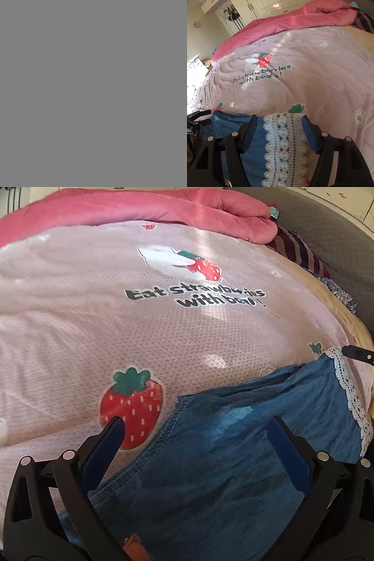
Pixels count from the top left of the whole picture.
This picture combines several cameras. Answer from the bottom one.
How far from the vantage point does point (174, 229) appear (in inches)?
14.71

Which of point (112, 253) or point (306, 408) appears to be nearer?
point (306, 408)

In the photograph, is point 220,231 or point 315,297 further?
point 220,231

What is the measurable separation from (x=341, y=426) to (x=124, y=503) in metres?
0.277

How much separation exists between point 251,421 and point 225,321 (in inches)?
5.46

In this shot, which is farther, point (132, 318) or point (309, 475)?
point (132, 318)

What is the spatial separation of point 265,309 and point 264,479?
0.879 ft

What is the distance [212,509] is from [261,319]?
26.1 cm

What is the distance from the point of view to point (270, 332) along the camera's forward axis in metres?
0.241

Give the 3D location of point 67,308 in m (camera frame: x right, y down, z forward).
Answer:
(-0.146, -0.078, 0.168)

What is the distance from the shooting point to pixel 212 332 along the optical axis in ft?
0.678

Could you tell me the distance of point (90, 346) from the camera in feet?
0.516

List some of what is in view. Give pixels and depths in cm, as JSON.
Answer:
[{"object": "pants", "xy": [252, 425], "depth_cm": 14.2}, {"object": "bed", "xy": [80, 330], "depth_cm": 16.1}]

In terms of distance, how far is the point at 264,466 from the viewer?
12.8 centimetres

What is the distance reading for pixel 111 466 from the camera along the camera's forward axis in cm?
11.4

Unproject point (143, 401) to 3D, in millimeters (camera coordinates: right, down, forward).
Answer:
(-37, 24, 147)

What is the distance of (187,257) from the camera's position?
289 mm

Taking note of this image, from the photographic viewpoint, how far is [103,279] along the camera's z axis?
0.208 meters
